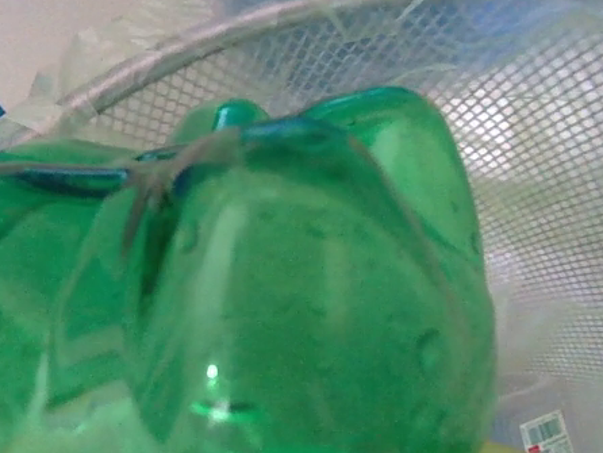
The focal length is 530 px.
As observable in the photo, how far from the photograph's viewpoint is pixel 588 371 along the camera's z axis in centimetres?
20.9

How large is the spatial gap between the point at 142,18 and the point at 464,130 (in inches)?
3.78

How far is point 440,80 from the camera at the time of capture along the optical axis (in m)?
0.15

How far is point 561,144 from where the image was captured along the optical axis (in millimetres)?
159

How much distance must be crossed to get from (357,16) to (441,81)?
30 mm

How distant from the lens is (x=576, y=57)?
138 mm

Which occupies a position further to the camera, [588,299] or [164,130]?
[588,299]

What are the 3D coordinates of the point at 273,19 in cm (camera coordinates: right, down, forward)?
(-0.7, -5.2, 13.7)

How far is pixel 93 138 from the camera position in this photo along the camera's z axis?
0.436ft

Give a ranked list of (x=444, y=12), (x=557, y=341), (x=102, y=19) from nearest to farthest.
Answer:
1. (x=444, y=12)
2. (x=557, y=341)
3. (x=102, y=19)

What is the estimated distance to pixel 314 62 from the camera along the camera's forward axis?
0.479 feet

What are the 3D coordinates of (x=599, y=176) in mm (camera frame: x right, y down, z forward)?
(86, -14, 162)

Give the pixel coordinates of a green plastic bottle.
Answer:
(195,342)

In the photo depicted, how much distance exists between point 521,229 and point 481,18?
82 mm

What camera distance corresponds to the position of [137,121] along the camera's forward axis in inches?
5.41

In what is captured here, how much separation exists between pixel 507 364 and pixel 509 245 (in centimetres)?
7.1

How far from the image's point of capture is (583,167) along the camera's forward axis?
0.533 ft

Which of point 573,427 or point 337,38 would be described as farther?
point 573,427
